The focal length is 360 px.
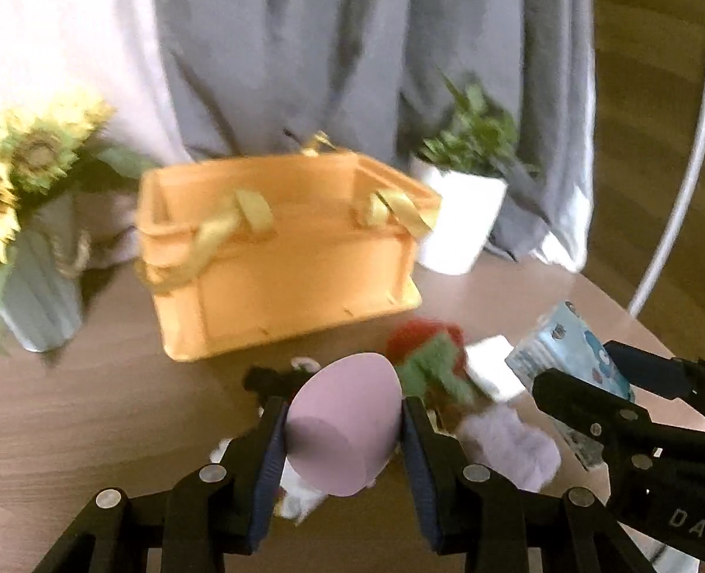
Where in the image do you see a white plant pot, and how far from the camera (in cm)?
(460, 226), 46.7 cm

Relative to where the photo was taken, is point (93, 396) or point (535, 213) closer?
point (93, 396)

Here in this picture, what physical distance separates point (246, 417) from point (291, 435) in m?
0.195

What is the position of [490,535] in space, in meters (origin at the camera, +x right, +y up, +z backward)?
(0.027, -0.047, -0.053)

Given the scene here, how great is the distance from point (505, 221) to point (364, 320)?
0.356 meters

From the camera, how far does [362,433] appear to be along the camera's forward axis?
97 millimetres

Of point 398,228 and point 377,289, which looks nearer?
point 398,228

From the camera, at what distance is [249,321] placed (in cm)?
33.3

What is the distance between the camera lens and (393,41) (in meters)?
0.394

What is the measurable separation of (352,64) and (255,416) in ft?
1.416

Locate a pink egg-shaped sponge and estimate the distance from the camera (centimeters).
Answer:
[342, 432], 9.4 centimeters

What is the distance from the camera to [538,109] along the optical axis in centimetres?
46.1

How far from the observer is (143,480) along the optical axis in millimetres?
206

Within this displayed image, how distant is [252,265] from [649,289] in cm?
62.1

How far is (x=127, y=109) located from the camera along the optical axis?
334 mm

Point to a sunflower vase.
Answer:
(31, 269)

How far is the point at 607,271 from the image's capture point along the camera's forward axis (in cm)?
54.5

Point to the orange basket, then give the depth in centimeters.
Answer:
(284,256), 30.8 centimeters

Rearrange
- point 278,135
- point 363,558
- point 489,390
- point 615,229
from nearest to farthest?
1. point 363,558
2. point 489,390
3. point 278,135
4. point 615,229

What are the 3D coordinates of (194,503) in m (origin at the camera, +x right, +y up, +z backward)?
(-0.033, -0.045, -0.060)

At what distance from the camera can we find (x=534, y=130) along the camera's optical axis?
487 millimetres

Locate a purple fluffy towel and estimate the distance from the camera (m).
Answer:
(512, 445), 0.229 m
